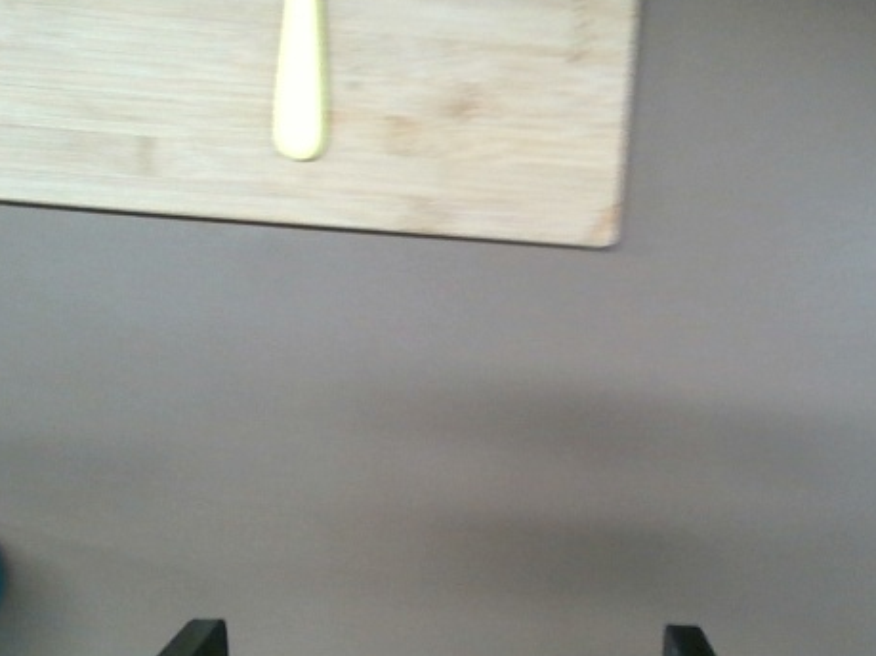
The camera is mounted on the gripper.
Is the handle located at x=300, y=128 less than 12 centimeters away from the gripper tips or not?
no

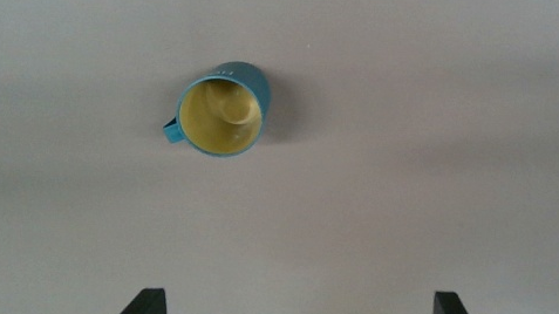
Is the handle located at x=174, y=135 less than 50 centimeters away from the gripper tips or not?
yes

